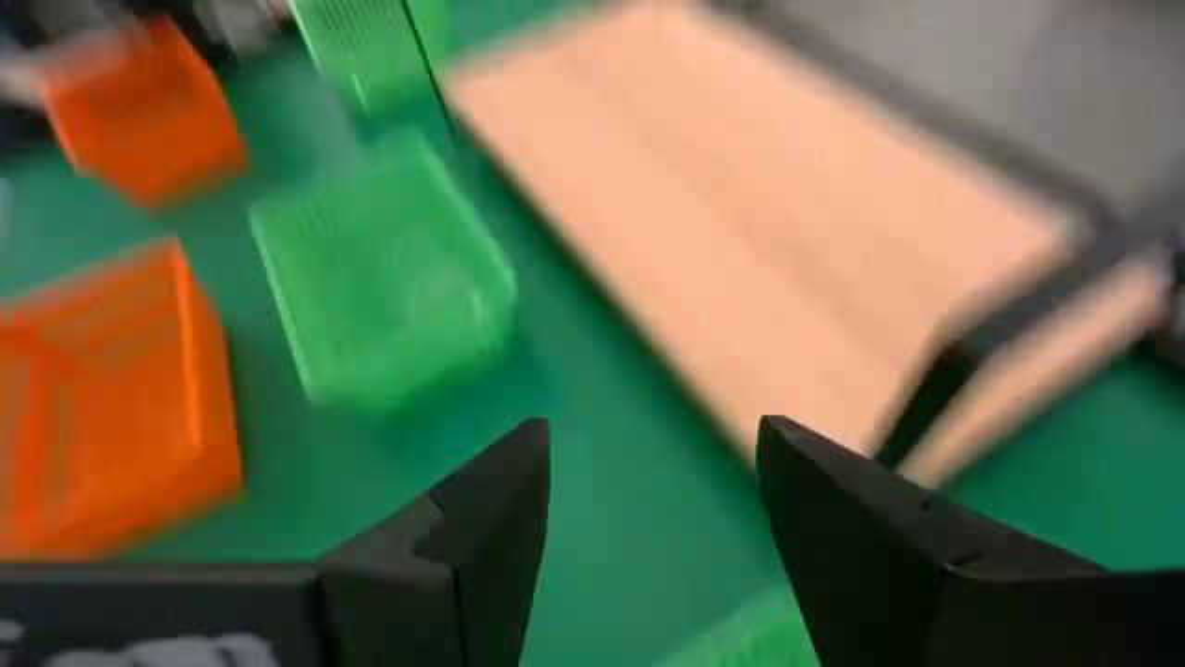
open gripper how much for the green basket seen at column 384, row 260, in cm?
I'd say 11.0 cm.
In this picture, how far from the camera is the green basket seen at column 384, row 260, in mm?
Its depth is about 384 mm.
